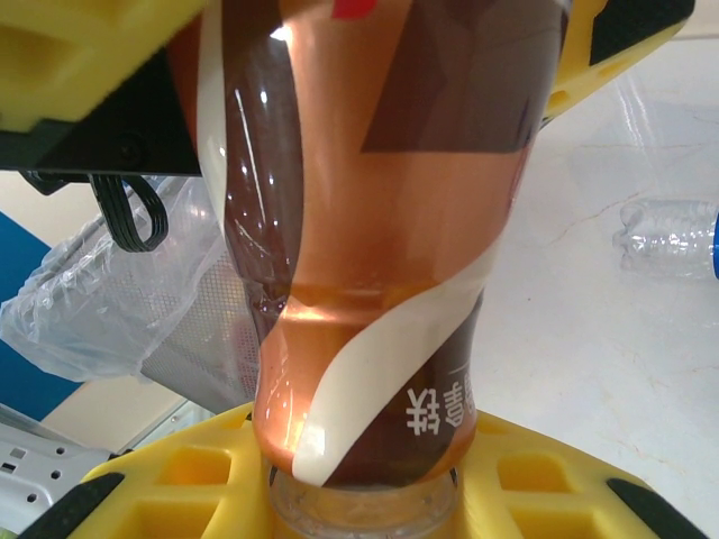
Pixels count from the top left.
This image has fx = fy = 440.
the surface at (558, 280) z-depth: 39.9 centimeters
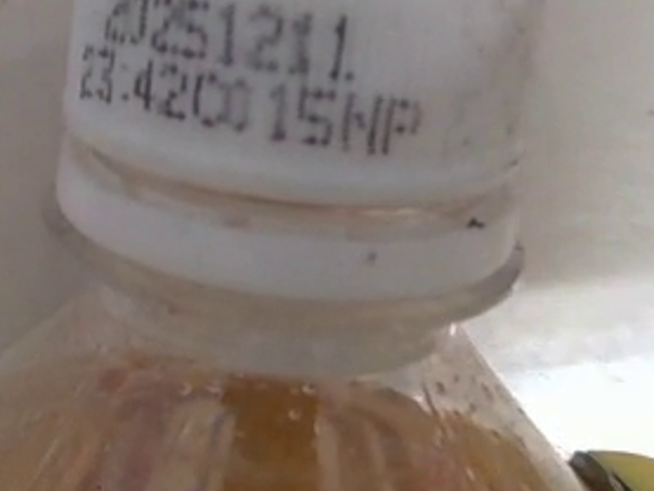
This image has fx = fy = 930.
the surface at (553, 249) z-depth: 11.5 centimeters
